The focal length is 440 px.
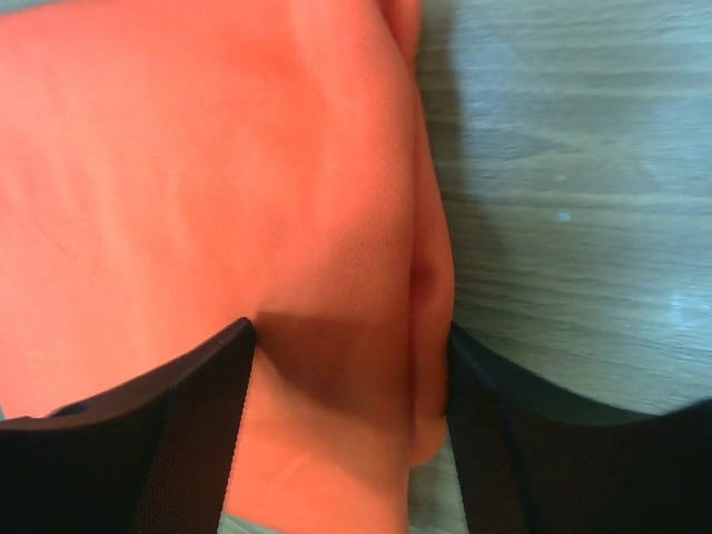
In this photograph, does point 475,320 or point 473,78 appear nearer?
point 473,78

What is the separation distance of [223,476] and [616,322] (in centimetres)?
12.0

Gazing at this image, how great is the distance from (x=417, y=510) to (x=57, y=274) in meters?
0.186

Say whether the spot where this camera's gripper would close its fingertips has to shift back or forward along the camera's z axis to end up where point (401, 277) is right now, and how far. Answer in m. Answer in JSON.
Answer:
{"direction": "back", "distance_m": 0.027}

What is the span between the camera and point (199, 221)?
0.149 m

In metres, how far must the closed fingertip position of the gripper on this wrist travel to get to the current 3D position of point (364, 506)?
0.063

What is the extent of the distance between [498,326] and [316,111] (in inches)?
3.47

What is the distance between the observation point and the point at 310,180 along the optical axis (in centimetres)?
12.7

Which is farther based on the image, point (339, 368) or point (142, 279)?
point (142, 279)

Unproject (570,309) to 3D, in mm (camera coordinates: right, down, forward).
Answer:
(64, 12, 132)

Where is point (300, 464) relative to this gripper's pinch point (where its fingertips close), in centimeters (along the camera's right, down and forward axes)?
(-1.5, 5.2, 1.0)

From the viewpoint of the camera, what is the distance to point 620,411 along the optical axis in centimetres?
7.4

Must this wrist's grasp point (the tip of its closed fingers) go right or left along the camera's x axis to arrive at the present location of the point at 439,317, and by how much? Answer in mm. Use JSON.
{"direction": "right", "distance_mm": 30}

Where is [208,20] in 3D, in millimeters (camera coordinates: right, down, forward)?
(-46, -77, 133)

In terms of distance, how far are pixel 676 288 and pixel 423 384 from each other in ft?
0.246

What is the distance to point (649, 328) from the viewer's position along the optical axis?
0.124 metres

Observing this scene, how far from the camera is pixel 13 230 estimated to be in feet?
0.630

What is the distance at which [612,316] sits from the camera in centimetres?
12.7

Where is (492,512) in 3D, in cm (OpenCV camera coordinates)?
(2.7, 4.9, 8.7)

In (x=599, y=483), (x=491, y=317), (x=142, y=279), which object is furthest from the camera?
(x=142, y=279)

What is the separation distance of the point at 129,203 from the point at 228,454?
99mm

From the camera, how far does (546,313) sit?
5.33 inches

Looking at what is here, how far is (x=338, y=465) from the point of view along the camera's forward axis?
0.490ft

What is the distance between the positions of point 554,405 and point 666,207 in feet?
0.237

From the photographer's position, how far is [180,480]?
9.0cm

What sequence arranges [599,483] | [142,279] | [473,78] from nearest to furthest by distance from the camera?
1. [599,483]
2. [473,78]
3. [142,279]

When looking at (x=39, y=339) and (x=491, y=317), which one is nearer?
(x=491, y=317)
